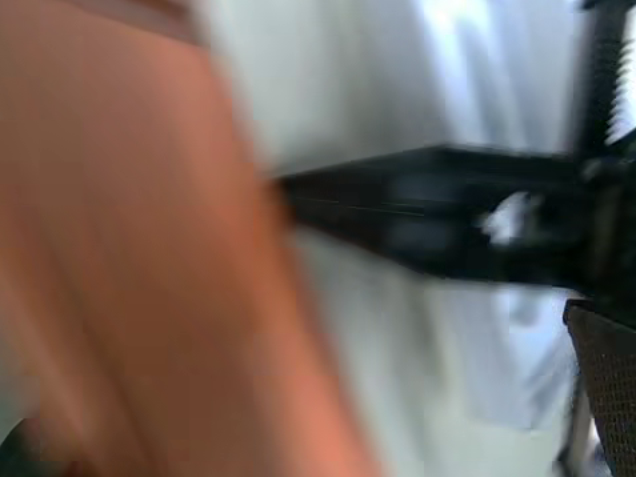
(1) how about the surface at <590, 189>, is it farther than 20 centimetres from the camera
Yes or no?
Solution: No
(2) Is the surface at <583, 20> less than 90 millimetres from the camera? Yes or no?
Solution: No
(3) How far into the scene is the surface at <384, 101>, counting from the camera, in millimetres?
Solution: ~175 millimetres
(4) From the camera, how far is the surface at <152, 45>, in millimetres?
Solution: ~98 millimetres
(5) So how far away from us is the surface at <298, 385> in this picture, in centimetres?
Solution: ~12.9 centimetres
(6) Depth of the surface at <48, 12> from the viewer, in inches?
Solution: ~3.3 inches
